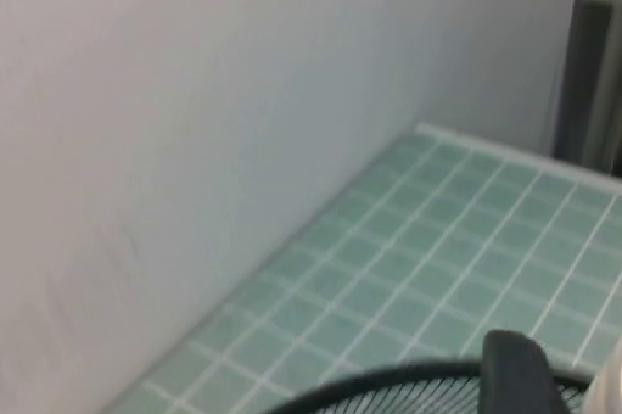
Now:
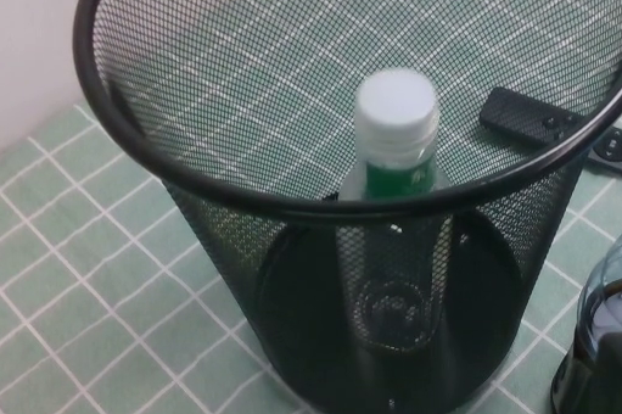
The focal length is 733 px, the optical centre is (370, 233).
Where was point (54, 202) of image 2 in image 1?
out of view
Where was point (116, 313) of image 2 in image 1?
out of view
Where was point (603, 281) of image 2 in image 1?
out of view
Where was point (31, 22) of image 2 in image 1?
out of view
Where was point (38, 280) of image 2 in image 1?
out of view
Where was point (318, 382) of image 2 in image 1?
out of view
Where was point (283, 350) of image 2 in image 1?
out of view
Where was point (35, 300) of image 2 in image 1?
out of view
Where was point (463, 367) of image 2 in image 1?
out of view
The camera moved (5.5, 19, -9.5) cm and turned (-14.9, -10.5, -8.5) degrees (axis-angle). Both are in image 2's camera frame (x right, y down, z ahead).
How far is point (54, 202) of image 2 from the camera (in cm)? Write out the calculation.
Same point in image 1: out of view, so can't triangulate
Estimated depth ≈ 58.9 cm
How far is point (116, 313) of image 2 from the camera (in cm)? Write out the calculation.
Same point in image 1: out of view, so can't triangulate
Estimated depth ≈ 52.7 cm
